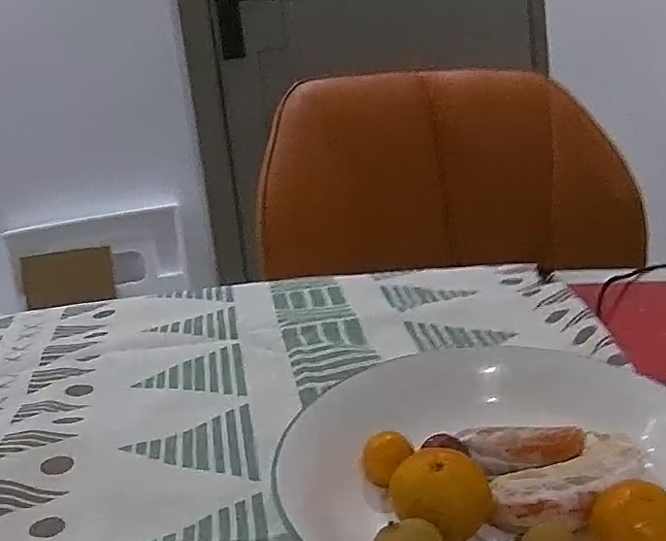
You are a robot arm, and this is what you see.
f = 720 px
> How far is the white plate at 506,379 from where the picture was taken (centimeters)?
The white plate at 506,379 sits about 37 cm away.
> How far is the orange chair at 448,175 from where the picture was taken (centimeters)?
The orange chair at 448,175 sits about 87 cm away.
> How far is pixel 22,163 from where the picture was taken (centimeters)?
Pixel 22,163 sits about 169 cm away.
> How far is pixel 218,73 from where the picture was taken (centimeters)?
Pixel 218,73 sits about 168 cm away.
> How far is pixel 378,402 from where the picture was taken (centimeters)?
Pixel 378,402 sits about 35 cm away.
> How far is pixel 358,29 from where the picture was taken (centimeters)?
Pixel 358,29 sits about 168 cm away.
